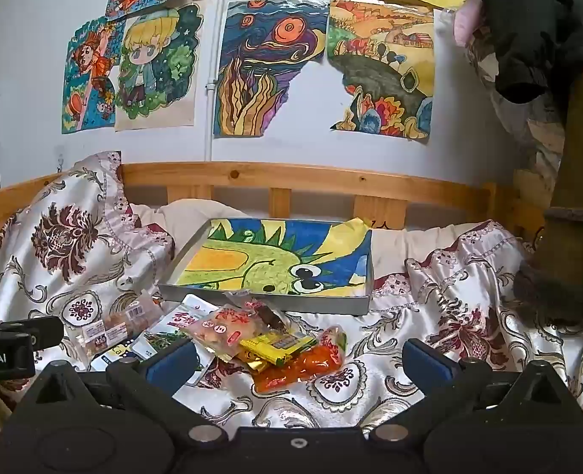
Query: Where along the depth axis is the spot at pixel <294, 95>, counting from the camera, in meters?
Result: 0.704 meters
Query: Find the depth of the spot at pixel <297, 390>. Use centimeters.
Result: 29.2 centimeters
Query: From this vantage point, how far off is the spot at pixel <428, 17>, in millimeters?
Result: 596 millimeters
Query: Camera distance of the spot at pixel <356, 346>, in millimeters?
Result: 397 millimeters
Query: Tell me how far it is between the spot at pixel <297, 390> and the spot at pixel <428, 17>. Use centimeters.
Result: 83.5 centimeters
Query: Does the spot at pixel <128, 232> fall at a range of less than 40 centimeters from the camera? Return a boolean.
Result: False
